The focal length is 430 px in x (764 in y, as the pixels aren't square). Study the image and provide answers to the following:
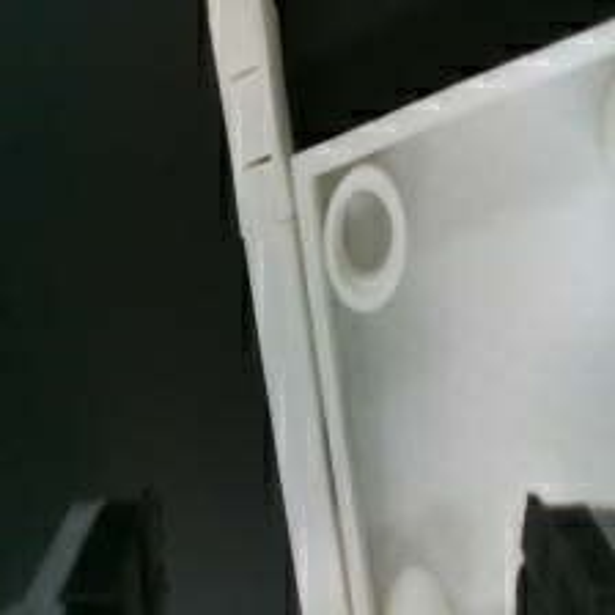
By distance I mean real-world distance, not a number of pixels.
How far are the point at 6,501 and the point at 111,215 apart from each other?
0.396 ft

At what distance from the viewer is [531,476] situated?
0.204 meters

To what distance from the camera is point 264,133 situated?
0.177 m

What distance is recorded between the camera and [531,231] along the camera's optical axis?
19.1 cm

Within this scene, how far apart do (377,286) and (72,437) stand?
6.90 inches

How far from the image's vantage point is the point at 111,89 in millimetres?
212

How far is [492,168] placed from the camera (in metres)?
0.190

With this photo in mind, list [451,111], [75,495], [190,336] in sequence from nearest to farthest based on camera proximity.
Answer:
[451,111]
[190,336]
[75,495]

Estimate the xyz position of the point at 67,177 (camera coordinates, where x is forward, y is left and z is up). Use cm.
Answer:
(22.1, 12.4, 3.6)

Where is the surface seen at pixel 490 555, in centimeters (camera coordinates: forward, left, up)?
(21.1, -8.6, -6.9)

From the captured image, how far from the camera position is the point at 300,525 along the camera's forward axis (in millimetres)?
193

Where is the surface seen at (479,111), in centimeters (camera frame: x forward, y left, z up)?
(18.7, -7.2, 4.6)

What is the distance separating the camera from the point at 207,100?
0.206 m

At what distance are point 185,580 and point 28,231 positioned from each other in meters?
0.133

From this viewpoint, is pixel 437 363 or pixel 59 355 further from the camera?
pixel 59 355

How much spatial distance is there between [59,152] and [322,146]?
0.459 feet

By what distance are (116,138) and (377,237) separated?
0.428ft

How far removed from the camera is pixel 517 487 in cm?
20.5

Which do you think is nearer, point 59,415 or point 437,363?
point 437,363

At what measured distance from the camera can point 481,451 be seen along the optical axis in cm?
20.5

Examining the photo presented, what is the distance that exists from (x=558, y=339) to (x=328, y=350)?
0.104 meters

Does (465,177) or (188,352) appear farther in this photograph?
(188,352)

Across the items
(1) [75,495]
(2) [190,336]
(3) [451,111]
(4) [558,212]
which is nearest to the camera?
(3) [451,111]
